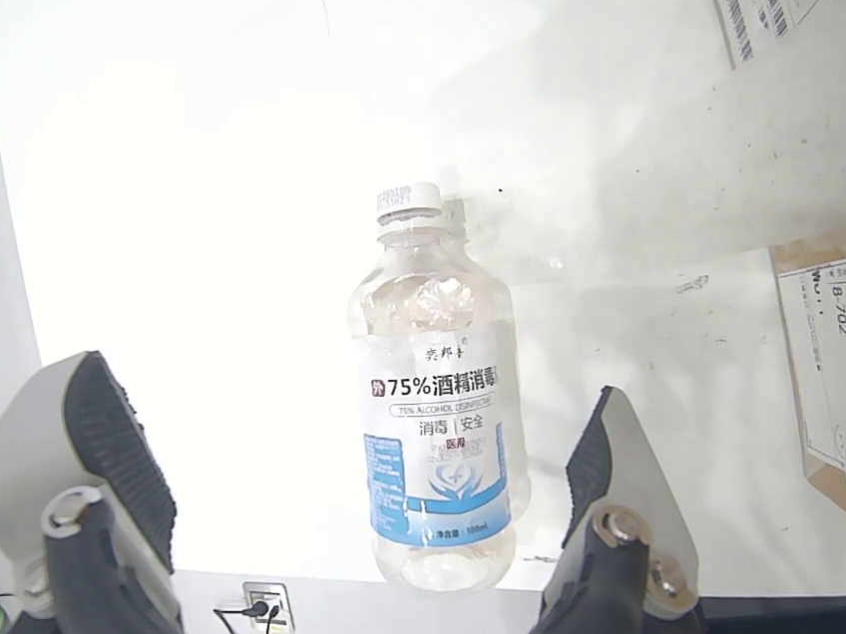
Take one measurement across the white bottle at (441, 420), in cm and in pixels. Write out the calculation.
Physical size ~ 17.4 cm
Edges: (417, 182), (459, 591)
Apparent size = sqrt((459 - 417)**2 + (591 - 182)**2) = 411 px
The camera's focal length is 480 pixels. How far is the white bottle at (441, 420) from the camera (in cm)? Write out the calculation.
Distance from the camera = focal length * physical size / apparent size = 480 * 17.4 / 411 = 20.3 cm
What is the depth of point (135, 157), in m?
0.303
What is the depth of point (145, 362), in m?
0.323
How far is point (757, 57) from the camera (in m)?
0.166
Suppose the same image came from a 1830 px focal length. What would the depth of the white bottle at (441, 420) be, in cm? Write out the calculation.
Distance from the camera = focal length * physical size / apparent size = 1830 * 17.4 / 411 = 77.5 cm
